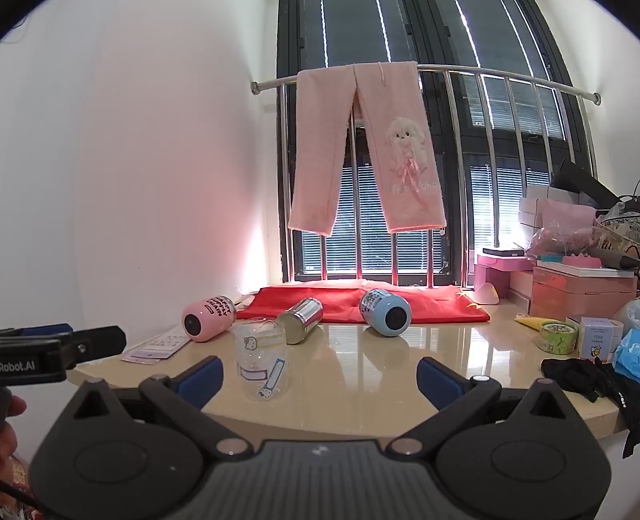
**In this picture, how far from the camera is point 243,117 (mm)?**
Approximately 977 mm.

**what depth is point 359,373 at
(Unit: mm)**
Approximately 428 mm.

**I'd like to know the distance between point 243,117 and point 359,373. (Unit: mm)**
Approximately 1019 mm.

